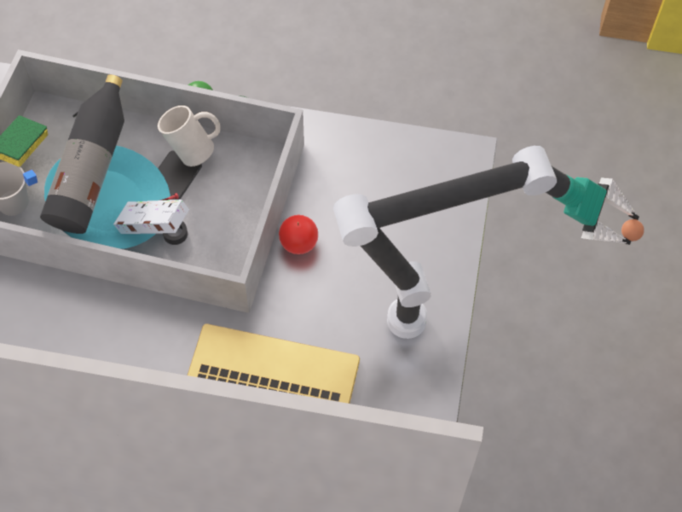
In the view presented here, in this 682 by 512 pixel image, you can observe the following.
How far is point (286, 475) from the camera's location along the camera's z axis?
5.658 ft

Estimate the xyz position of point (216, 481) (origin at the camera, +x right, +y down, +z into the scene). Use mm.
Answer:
(-199, 362, 1817)

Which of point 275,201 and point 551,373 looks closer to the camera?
point 275,201

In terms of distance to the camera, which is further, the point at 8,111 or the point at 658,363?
the point at 658,363

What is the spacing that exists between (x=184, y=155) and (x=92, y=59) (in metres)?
1.375

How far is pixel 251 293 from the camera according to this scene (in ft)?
6.954

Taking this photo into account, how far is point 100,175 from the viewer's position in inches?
83.35

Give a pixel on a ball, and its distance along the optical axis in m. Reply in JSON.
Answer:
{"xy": [632, 229], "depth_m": 2.026}

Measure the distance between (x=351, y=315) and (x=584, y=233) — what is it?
0.464m

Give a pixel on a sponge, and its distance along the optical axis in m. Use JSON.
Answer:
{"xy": [21, 140], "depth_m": 2.212}

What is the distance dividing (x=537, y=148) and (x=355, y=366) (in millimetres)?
530

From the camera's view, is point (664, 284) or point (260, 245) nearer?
point (260, 245)

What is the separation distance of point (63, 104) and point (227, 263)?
0.524 metres

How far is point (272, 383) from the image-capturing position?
206.2 centimetres

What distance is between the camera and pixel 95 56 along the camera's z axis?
11.443ft

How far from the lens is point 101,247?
2.076m

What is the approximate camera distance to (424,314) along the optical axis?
2.107m

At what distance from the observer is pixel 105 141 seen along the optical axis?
6.972 feet

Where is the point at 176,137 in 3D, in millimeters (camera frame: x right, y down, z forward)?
(-322, -231, 2210)
